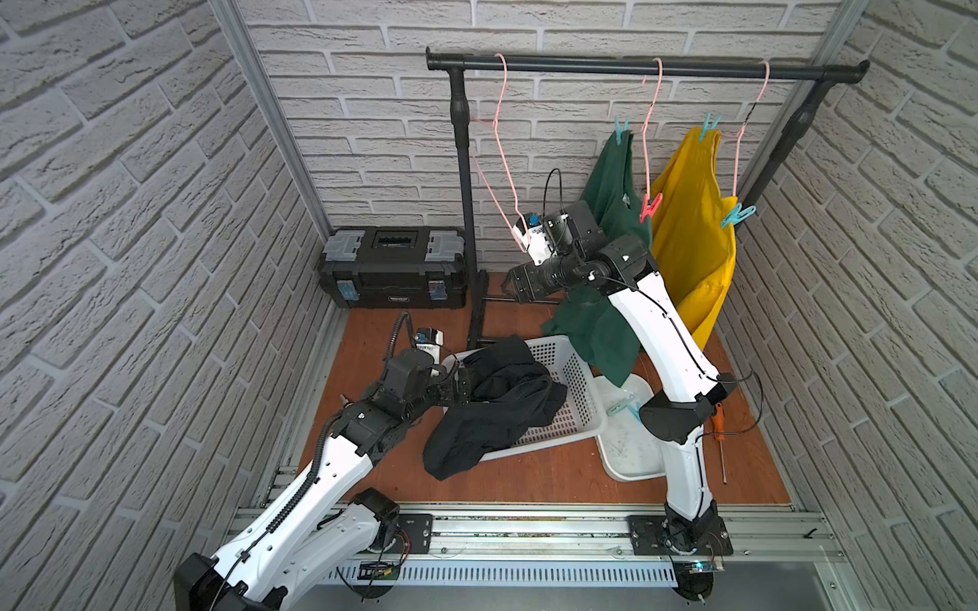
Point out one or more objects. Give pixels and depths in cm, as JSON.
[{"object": "white perforated laundry basket", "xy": [579, 413], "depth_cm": 90.3}, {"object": "black t-shirt", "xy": [505, 382], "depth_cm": 88.5}, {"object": "red clothespin green shirt", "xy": [650, 210], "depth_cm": 57.2}, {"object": "black clothes rack", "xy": [799, 129], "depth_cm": 60.9}, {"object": "black toolbox", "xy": [397, 267], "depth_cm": 100.7}, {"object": "pink hanger of yellow shirt", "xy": [734, 174], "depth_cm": 60.7}]
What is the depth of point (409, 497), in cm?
80.4
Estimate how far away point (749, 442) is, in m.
0.886
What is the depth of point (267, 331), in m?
0.866
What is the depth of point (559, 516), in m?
0.791
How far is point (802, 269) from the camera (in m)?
0.831
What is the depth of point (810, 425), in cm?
80.9
